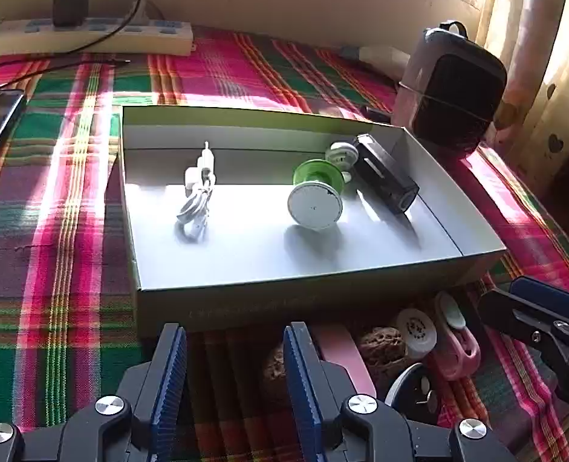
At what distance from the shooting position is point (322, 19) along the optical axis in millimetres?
552

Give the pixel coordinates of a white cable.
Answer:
(196,197)

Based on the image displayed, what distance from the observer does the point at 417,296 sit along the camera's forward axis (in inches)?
8.70

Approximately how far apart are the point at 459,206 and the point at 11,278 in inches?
11.96

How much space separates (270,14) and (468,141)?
0.362 meters

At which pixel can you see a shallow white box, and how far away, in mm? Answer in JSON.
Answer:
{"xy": [295, 306], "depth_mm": 170}

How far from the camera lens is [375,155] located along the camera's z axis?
0.923 feet

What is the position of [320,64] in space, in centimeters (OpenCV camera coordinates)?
(5.9, -24.8, 51.9)

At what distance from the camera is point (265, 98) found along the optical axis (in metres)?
0.361

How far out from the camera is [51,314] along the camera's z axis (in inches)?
5.62

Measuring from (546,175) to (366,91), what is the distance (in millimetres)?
701

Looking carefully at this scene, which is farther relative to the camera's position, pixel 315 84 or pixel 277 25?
pixel 277 25

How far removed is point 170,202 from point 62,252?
0.071m

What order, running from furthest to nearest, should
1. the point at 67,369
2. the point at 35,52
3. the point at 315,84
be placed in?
the point at 315,84, the point at 35,52, the point at 67,369

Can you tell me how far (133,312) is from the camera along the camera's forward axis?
0.476 feet

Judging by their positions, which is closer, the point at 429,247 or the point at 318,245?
the point at 318,245

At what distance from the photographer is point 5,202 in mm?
175

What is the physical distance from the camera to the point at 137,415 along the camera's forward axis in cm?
7.0

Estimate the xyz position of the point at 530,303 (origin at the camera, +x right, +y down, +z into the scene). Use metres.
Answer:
(0.121, 0.033, 0.150)
